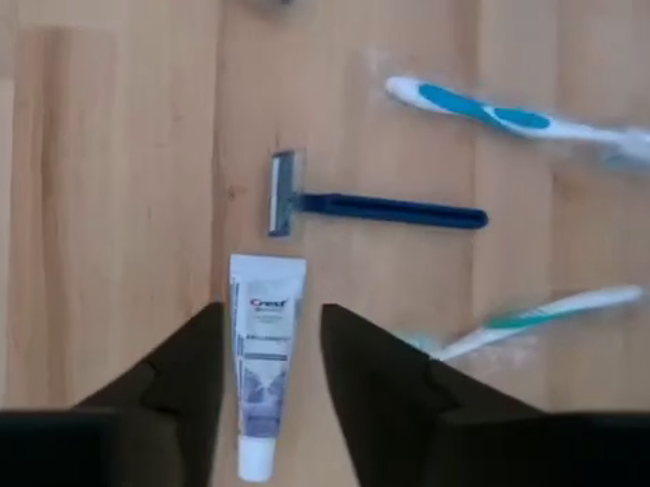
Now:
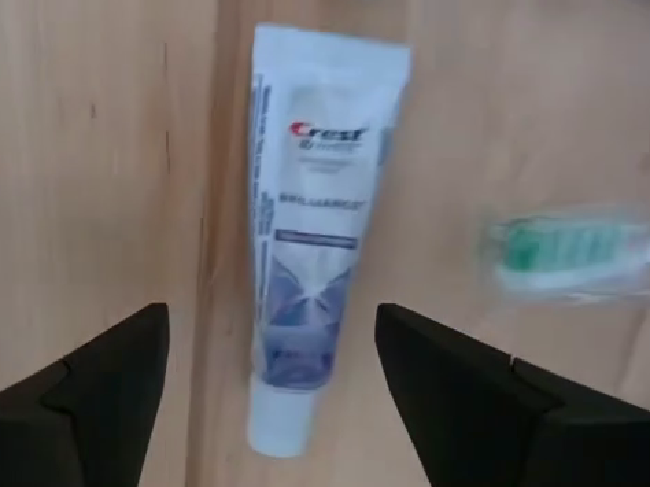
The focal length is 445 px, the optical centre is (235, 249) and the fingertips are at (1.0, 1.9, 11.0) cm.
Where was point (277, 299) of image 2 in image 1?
[248, 388]
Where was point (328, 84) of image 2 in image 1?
[267, 279]
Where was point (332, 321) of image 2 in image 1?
[277, 399]
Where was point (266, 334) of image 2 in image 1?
[244, 407]
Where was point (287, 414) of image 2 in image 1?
[258, 454]
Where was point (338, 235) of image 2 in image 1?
[277, 354]
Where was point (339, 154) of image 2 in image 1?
[275, 313]
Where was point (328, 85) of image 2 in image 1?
[267, 280]
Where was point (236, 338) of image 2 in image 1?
[229, 414]
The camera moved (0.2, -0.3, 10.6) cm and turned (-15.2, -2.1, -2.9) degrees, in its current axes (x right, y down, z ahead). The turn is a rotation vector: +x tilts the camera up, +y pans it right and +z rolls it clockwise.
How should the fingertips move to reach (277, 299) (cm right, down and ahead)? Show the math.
In image 1: (248, 388)
Lens distortion: small
Corrected for the turn = (248, 388) rotated by (15.2, 2.1, 2.9) degrees = (260, 267)
Shift in y = 267 - 299 = -32 px
Pixels from centre = 267 - 249 = 18 px
Depth = (focal length · move down - pixels from centre · move ahead) / shift = (445 · (-0.3) - 18 · 10.6) / (-32) = (-133.5 - 190.8) / (-32) = -324.3 / (-32) = 10.1 cm
Right of the camera = (x - centre x) · depth / focal length = (277 - 235) · 10.1 / 445 = 1.0 cm
Down from the camera = (y - centre y) · depth / focal length = (299 - 249) · 10.1 / 445 = 1.1 cm
From the fingertips = (right, down, depth) - fingertips = (1.0, 1.1, 10.1) - (1.0, 1.9, 11.0) = (0.0, -0.8, -0.9) cm
If I closed now, would that point be between the fingertips? yes
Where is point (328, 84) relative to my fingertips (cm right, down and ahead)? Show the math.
In image 1: (267, 279)
Lens distortion: small
Corrected for the turn = (267, 279) rotated by (15.2, 2.1, 2.9) degrees = (286, 162)
Shift in y = 162 - 84 = 78 px
Pixels from centre = 162 - 249 = -87 px
Depth = (focal length · move down - pixels from centre · move ahead) / shift = (445 · (-0.3) - (-87) · 10.6) / 78 = (-133.5 - (-922.2)) / 78 = 788.7 / 78 = 10.1 cm
Right of the camera = (x - centre x) · depth / focal length = (328 - 235) · 10.1 / 445 = 2.1 cm
Down from the camera = (y - centre y) · depth / focal length = (84 - 249) · 10.1 / 445 = -3.7 cm
From the fingertips = (right, down, depth) - fingertips = (2.1, -3.7, 10.1) - (1.0, 1.9, 11.0) = (1.1, -5.6, -0.9) cm
If I closed now, would that point be between the fingertips? no
